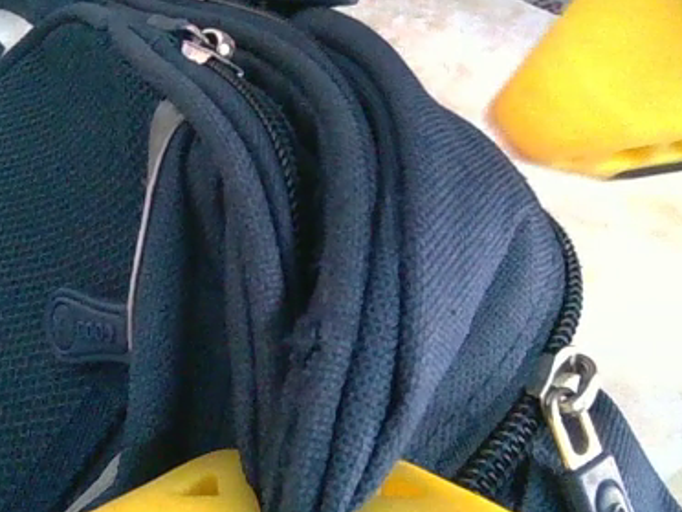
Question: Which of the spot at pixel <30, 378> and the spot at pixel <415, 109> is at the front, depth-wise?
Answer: the spot at pixel <415, 109>

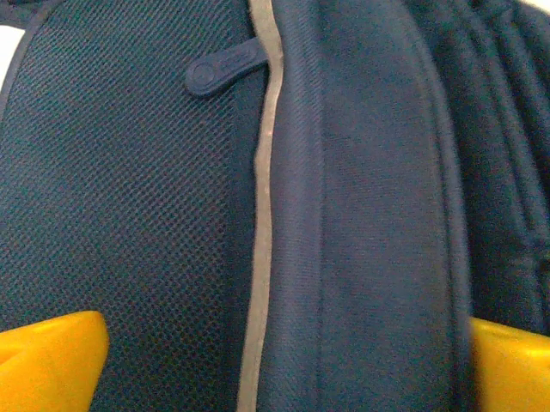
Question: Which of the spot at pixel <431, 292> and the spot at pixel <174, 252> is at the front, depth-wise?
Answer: the spot at pixel <431, 292>

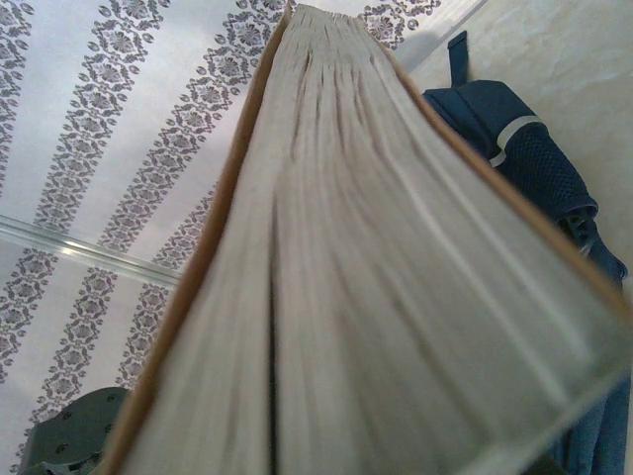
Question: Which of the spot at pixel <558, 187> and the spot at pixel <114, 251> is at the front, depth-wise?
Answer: the spot at pixel <558, 187>

